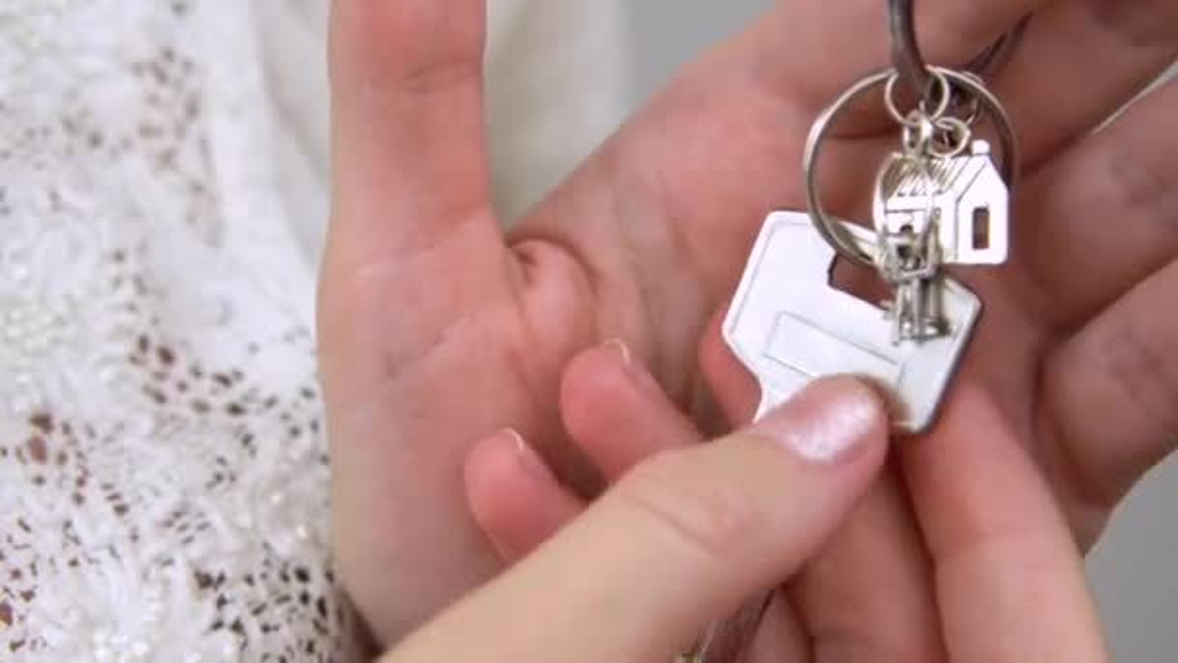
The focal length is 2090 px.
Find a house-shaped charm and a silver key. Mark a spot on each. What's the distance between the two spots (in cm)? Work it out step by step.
House-shaped charm: at (950, 204), depth ≈ 22.4 cm
Silver key: at (836, 324), depth ≈ 23.1 cm
Offset in the image plane ≈ 1.7 cm
Depth offset = 23.1 − 22.4 = 0.7 cm
Total distance = √(offset in the image plane² + depth offset²) = √(1.7² + 0.7²) = 1.8 cm
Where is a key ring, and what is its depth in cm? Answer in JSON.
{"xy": [855, 94], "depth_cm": 23.7}
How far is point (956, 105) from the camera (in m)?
0.24
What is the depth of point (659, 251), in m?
0.27
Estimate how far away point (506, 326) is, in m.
0.26
